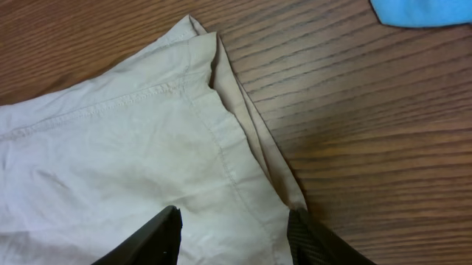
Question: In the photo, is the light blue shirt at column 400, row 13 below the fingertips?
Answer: No.

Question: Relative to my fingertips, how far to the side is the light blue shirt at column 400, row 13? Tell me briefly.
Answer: Something like 4.7 inches to the right.

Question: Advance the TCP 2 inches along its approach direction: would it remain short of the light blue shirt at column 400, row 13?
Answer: Yes.

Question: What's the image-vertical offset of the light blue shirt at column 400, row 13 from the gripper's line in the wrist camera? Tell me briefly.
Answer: Looks like 3.1 inches up.

